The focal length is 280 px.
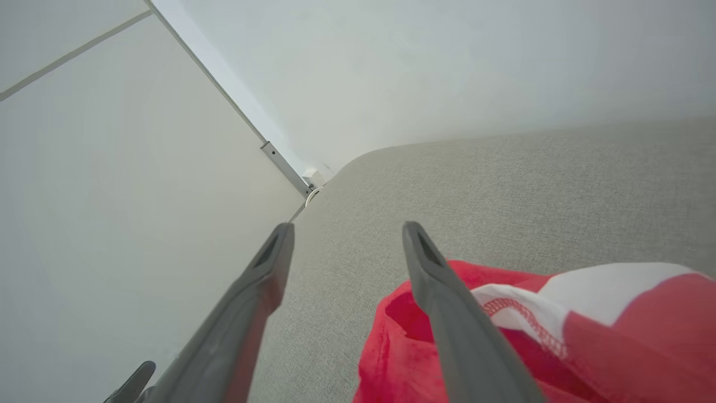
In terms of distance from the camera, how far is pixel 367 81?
1.875 ft

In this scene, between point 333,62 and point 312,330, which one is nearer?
point 312,330

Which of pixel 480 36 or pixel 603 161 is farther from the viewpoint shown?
pixel 480 36

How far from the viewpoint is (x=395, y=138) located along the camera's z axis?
0.649 m

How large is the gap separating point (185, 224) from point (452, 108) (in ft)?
2.415

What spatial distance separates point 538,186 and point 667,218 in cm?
8.0

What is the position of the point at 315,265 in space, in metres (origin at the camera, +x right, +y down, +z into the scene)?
(-0.051, 0.049, 0.340)

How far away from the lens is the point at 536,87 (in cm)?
38.9

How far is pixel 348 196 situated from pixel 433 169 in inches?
5.46

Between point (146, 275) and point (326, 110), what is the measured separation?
0.640m

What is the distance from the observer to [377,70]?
21.02 inches

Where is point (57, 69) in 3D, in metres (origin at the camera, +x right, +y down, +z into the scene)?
(-0.672, -0.350, 0.575)

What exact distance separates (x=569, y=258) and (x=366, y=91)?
1.768 feet

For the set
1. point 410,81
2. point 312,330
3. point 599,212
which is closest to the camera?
point 599,212

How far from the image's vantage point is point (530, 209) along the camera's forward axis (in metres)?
0.207

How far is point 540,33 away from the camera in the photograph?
0.339m

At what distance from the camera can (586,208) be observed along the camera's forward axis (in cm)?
18.2

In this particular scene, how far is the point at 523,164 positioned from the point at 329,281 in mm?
221

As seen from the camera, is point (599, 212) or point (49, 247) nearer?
point (599, 212)

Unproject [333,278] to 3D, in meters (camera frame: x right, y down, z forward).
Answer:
(-0.026, 0.057, 0.298)

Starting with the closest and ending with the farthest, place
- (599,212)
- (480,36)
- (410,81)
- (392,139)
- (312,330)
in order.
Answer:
(599,212)
(312,330)
(480,36)
(410,81)
(392,139)

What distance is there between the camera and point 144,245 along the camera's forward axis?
0.713m

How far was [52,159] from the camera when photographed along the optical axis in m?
0.583
